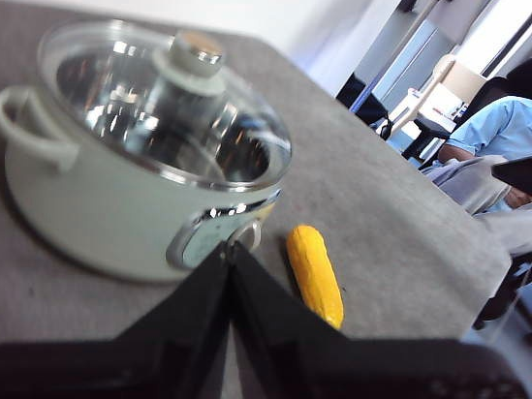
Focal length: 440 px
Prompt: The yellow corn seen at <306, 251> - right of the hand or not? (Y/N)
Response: Y

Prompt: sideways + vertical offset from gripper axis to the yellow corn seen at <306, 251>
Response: You'd move 8.7 centimeters right and 19.6 centimeters down.

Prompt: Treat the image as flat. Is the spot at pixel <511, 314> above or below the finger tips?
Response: The spot at pixel <511, 314> appears below the finger tips in the image.

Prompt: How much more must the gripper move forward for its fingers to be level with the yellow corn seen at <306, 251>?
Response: Roughly 33.3 centimeters ahead of the tips.

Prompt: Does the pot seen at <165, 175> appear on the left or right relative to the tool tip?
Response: It's left for the pot seen at <165, 175>.

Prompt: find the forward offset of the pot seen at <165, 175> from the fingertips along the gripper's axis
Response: That'd be 17.4 centimeters.

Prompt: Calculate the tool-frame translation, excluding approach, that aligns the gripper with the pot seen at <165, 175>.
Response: Move 4.5 centimeters left and 4.0 centimeters down.

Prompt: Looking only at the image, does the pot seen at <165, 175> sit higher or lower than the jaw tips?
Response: In the image, the pot seen at <165, 175> appears higher than the jaw tips.

